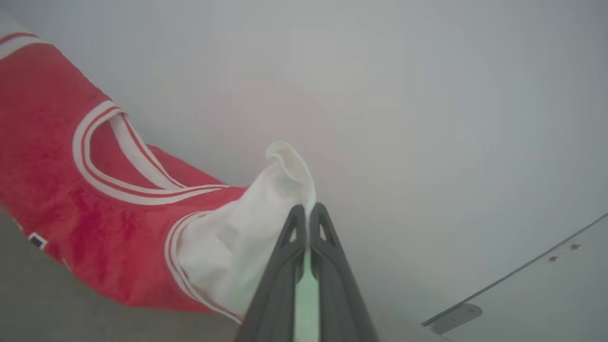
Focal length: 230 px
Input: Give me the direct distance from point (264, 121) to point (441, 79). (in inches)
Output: 9.6 inches
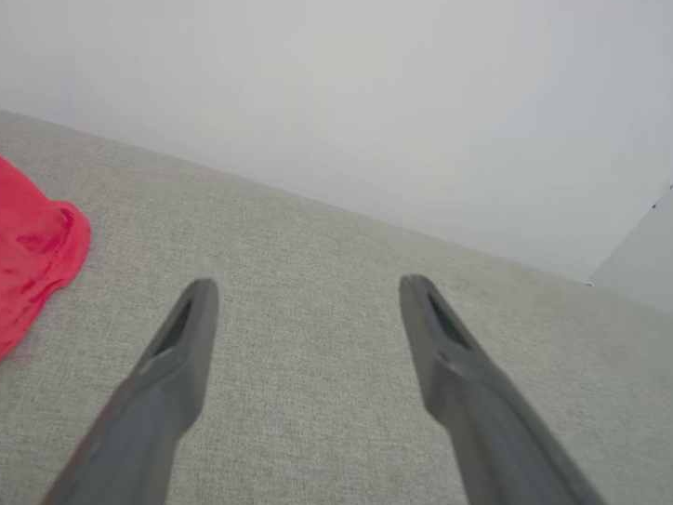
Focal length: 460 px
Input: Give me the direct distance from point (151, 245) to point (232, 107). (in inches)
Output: 12.1 inches
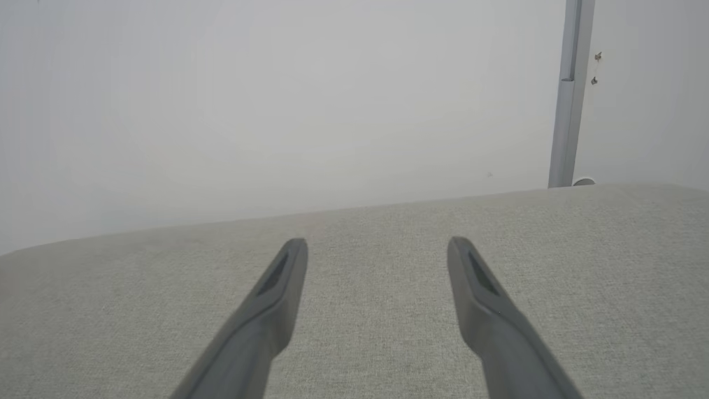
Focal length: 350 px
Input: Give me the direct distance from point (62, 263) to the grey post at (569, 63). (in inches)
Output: 31.4 inches
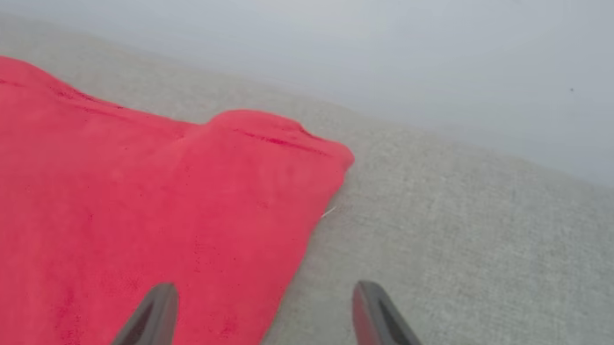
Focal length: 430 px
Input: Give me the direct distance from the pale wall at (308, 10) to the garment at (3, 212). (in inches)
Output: 12.2 inches
